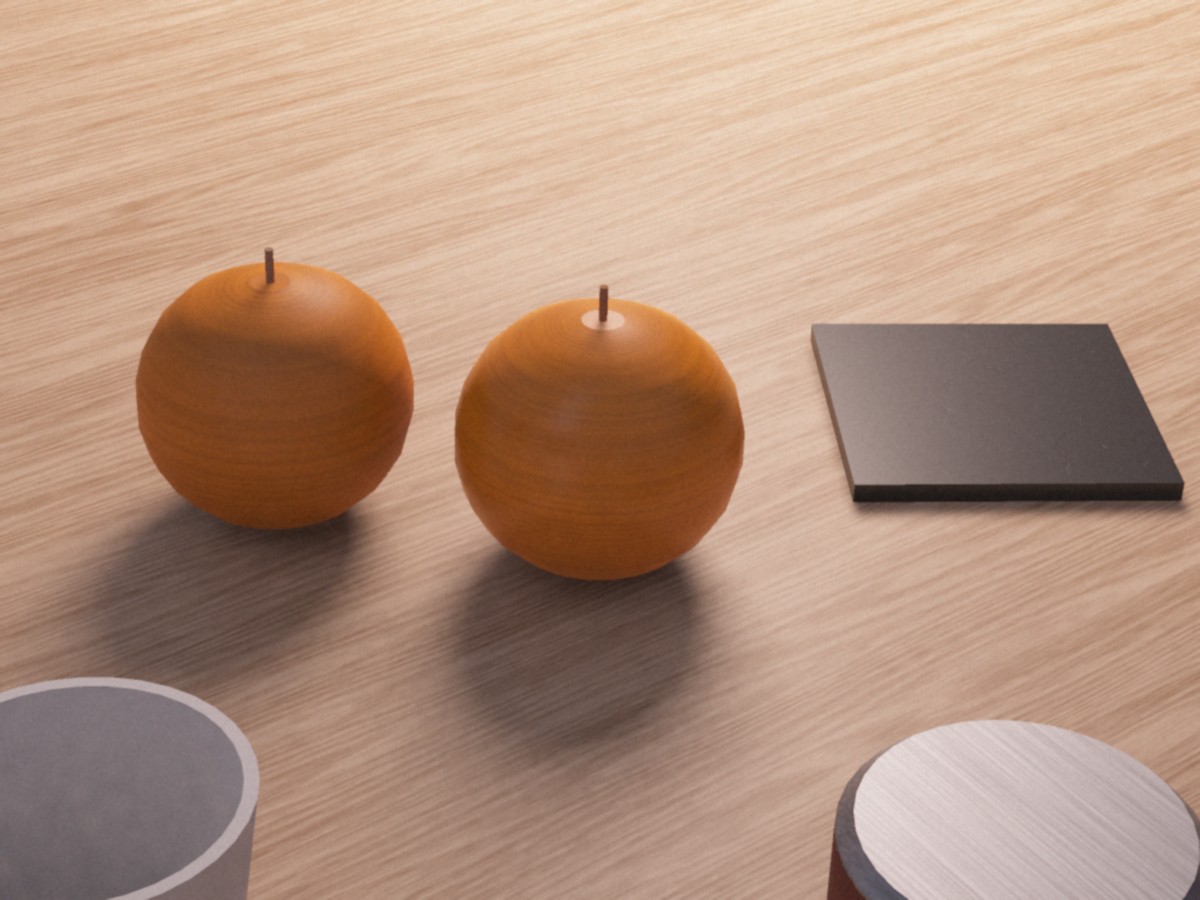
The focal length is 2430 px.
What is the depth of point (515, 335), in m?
0.66
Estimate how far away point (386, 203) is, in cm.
88.8
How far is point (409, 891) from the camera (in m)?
0.57
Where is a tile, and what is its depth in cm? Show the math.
Location: (990, 414)
Endpoints: (829, 413), (1149, 411)
Span in the image = √((1149 - 829)² + (413 - 411)²) = 320 px
Real span ≈ 10.1 cm
Depth = focal length × real span / span in the image = 2430 × 10.1 / 320 = 76.7 cm
